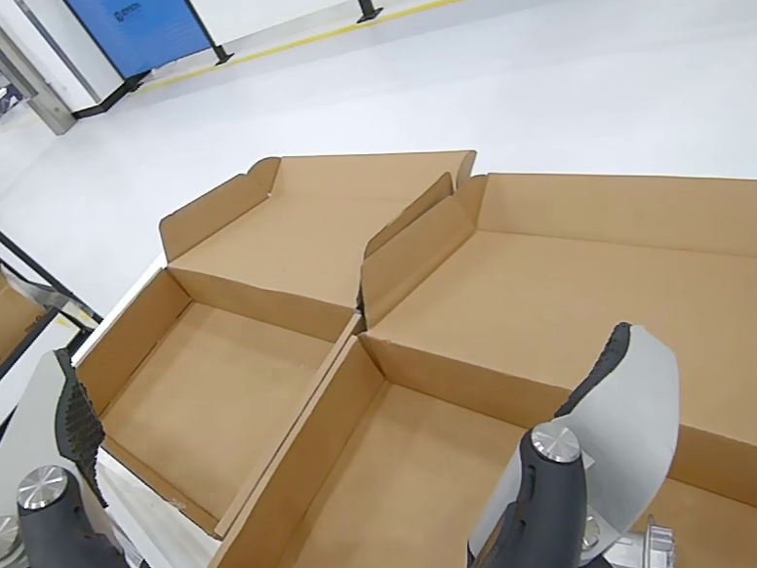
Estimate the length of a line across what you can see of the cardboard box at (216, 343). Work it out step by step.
Real size ≈ 45.8 cm
Edges: (132, 469), (341, 157)
Size in the image = √((341 - 132)² + (469 - 157)²) = 376 px
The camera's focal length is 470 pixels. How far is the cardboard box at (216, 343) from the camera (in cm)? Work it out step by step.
Depth = focal length · real size / size in the image = 470 · 45.8 / 376 = 57.2 cm
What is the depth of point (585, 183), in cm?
44.5
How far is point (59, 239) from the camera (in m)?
2.64
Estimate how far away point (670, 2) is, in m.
1.79
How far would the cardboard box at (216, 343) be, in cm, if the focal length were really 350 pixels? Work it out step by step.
Depth = focal length · real size / size in the image = 350 · 45.8 / 376 = 42.6 cm
